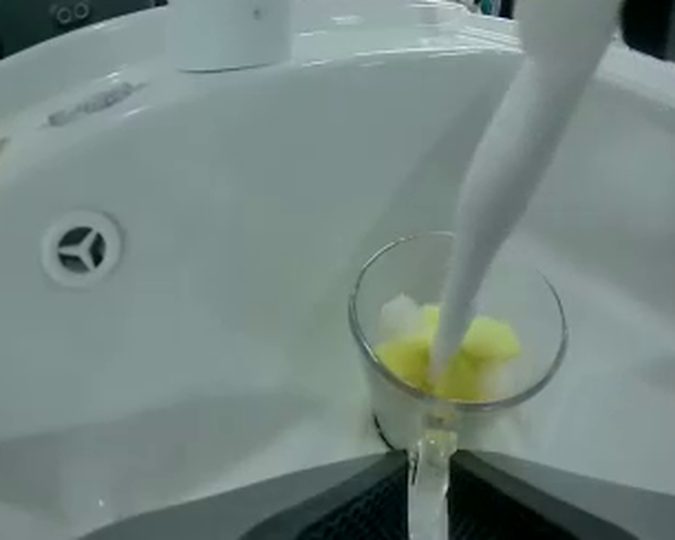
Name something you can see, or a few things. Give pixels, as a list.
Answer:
- cup (457, 338)
- brush (523, 111)

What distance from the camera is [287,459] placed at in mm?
168

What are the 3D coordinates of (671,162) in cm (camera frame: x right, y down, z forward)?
(21.2, -7.9, 14.6)

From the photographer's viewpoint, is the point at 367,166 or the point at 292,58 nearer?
the point at 292,58

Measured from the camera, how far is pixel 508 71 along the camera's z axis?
0.699 ft

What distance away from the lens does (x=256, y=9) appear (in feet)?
0.39

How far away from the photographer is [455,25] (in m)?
0.26

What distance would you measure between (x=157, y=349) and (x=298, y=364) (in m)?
0.08

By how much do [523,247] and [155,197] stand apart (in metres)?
0.25

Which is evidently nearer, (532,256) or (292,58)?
(292,58)

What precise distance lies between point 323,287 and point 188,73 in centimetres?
12.2

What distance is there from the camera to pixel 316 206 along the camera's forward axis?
0.17 metres

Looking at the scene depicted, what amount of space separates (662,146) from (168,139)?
0.898 feet

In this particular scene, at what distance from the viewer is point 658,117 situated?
0.479 ft

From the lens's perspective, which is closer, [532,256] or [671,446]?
[671,446]

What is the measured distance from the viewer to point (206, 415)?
0.17 meters

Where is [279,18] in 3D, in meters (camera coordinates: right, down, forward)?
(-0.029, -0.105, 0.127)

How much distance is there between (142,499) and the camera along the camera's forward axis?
5.70 inches
